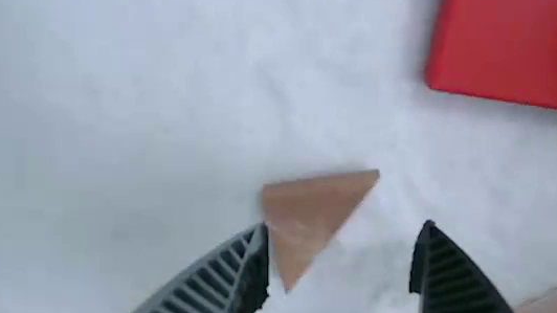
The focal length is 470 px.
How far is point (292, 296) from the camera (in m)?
0.159
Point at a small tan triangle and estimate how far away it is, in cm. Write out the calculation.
Location: (312, 213)
Endpoints: (273, 183), (334, 231)
Span in pixels = √((334 − 273)² + (231 − 183)²) = 78 px
True span ≈ 2.5 cm
Depth = focal length × true span ÷ span in pixels = 470 × 2.5 ÷ 78 = 15.1 cm
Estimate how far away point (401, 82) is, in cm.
13.2
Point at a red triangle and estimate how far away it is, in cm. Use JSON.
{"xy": [532, 9], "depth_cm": 11.8}
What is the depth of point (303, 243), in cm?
14.9
